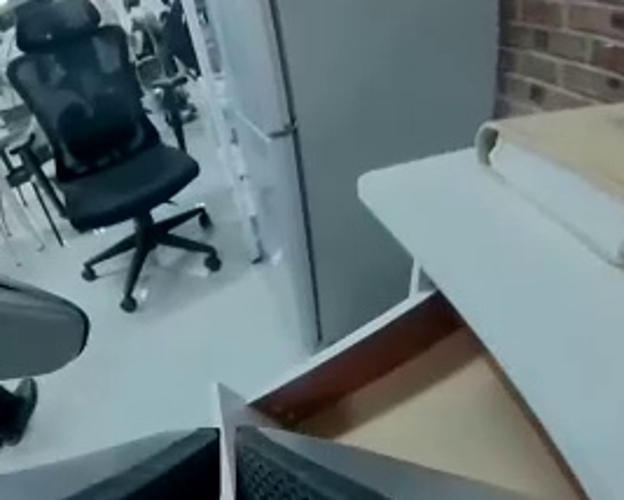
Q: How far away from the viewer does the surface at (87,132) sit? No need to be exact. Reply in plain English.
A: The surface at (87,132) appears at a camera distance of 125 centimeters.
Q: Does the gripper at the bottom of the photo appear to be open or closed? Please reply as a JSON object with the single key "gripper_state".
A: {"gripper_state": "closed"}
Q: For this image, determine the depth of the drawer at (445,412). No need to be exact. Reply in plain English.
A: The distance between the camera and the drawer at (445,412) comes out to 39 centimeters.
Q: Is the surface at (545,360) less than 30 centimeters away from where the picture was taken?
A: yep
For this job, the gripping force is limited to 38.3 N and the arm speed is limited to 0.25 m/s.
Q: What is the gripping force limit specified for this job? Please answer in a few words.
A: 38.3 N
Q: Tell me how far into the scene the surface at (370,286) sits, measured from the camera. No need to be exact. Reply in plain English.
A: In this image, the depth of the surface at (370,286) is roughly 96 centimeters.
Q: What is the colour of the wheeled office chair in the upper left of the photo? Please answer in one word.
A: Black
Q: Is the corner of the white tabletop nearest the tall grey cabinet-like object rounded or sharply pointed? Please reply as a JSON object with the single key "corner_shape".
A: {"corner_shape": "rounded"}
